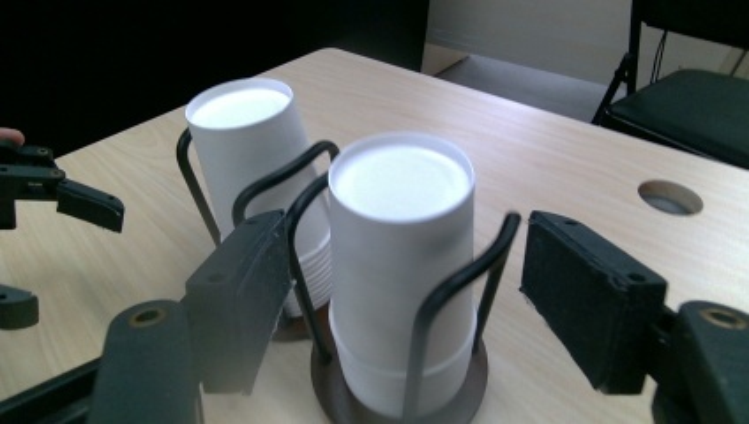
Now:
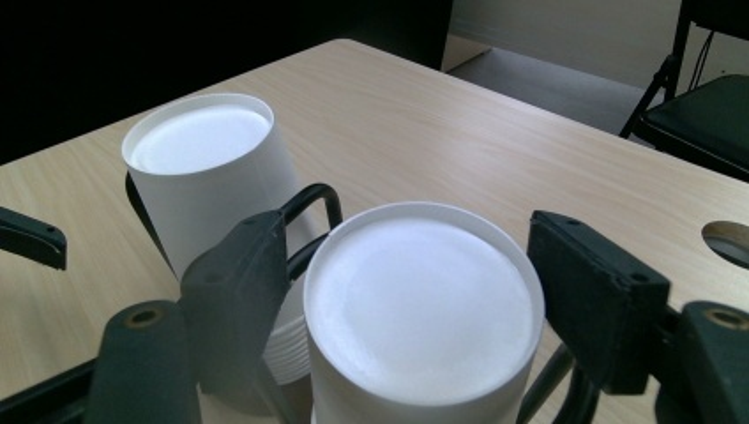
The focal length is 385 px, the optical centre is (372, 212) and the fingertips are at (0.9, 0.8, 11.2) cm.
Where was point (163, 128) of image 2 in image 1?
[209, 103]
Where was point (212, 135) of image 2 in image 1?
[247, 105]
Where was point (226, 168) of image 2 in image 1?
[260, 125]
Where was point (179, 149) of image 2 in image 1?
[223, 115]
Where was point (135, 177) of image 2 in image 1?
[193, 132]
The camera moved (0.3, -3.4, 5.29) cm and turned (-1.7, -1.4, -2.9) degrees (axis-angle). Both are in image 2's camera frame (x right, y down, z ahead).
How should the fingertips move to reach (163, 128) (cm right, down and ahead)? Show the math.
Same point in image 1: (209, 103)
Lens distortion: small
With the camera's turn undone = (209, 103) rotated by (1.7, 1.4, 2.9) degrees = (225, 84)
Parallax in x = 225 − 163 = 62 px
Pixels from centre = 225 − 372 = -147 px
Depth = (focal length × move right − pixels from centre × move ahead) / parallax = (385 × 0.3 − (-147) × 5.29) / 62 = (115.5 − (-777.63)) / 62 = 893.13 / 62 = 14.4 cm
Right of the camera = (x − centre x) × depth / focal length = (163 − 372) × 14.4 / 385 = -7.8 cm
Down from the camera = (y − centre y) × depth / focal length = (128 − 212) × 14.4 / 385 = -3.1 cm
Offset = (right, down, depth) − fingertips = (-7.8, -3.1, 14.4) − (0.9, 0.8, 11.2) = (-8.7, -3.9, 3.2) cm
If I closed now, would that point be between the fingertips? no
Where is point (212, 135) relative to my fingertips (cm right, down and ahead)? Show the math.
Same point in image 1: (247, 105)
Lens distortion: small
With the camera's turn undone = (247, 105) rotated by (1.7, 1.4, 2.9) degrees = (262, 87)
Parallax in x = 262 − 212 = 50 px
Pixels from centre = 262 − 372 = -110 px
Depth = (focal length × move right − pixels from centre × move ahead) / parallax = (385 × 0.3 − (-110) × 5.29) / 50 = (115.5 − (-581.9)) / 50 = 697.4 / 50 = 13.9 cm
Right of the camera = (x − centre x) × depth / focal length = (212 − 372) × 13.9 / 385 = -5.8 cm
Down from the camera = (y − centre y) × depth / focal length = (135 − 212) × 13.9 / 385 = -2.8 cm
Offset = (right, down, depth) − fingertips = (-5.8, -2.8, 13.9) − (0.9, 0.8, 11.2) = (-6.7, -3.6, 2.7) cm
If I closed now, would that point be between the fingertips? no
